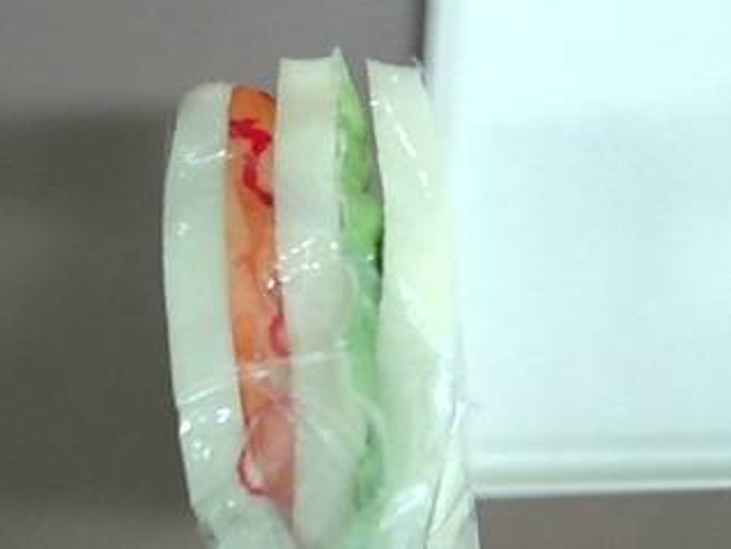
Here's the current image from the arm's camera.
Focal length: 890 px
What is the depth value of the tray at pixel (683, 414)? 36 centimeters
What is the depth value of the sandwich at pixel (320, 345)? 13 centimeters
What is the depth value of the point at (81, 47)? 30 centimeters
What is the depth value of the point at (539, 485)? 36 centimeters
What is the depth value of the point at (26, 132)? 31 centimeters
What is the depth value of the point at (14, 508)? 35 centimeters
